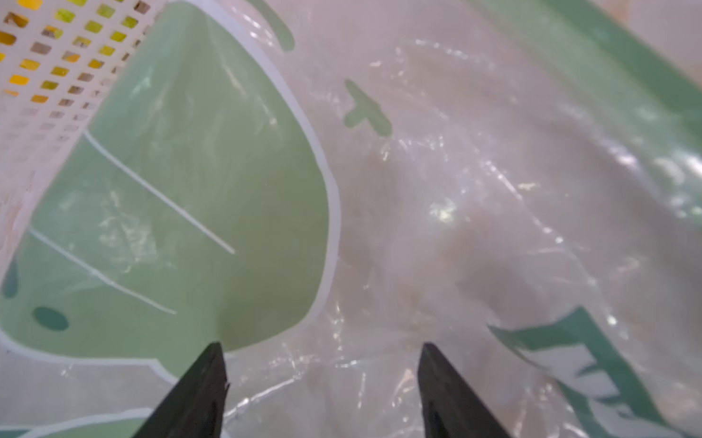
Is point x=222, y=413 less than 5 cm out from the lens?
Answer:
no
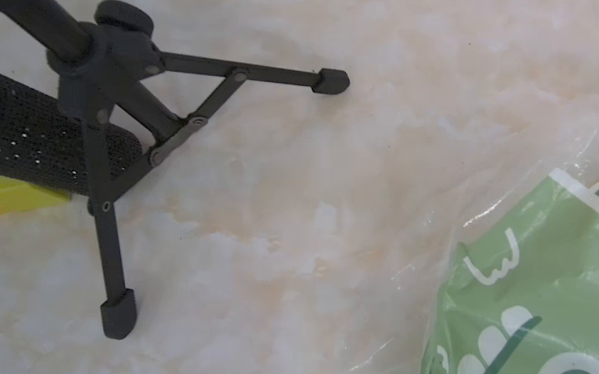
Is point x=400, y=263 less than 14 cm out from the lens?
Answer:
no
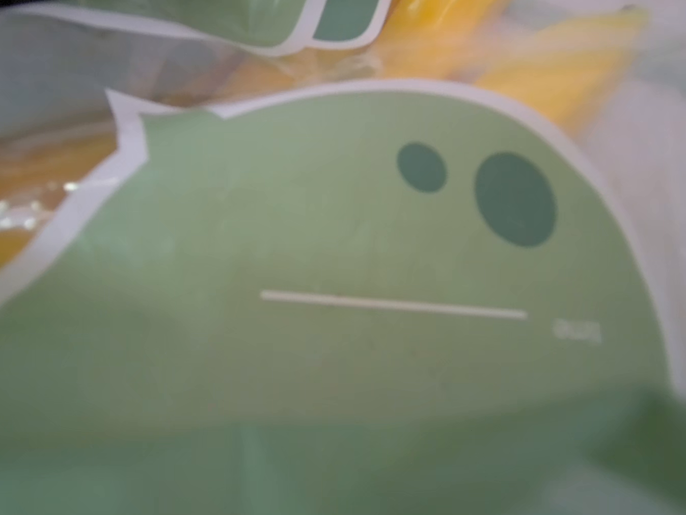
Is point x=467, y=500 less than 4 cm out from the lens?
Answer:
no
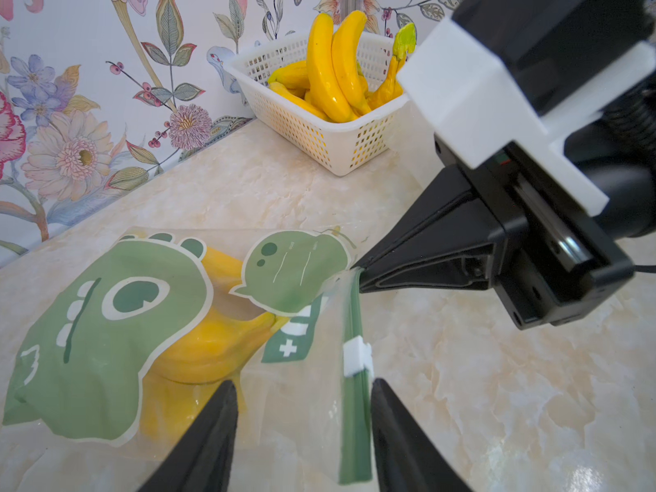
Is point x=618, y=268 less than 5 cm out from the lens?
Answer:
no
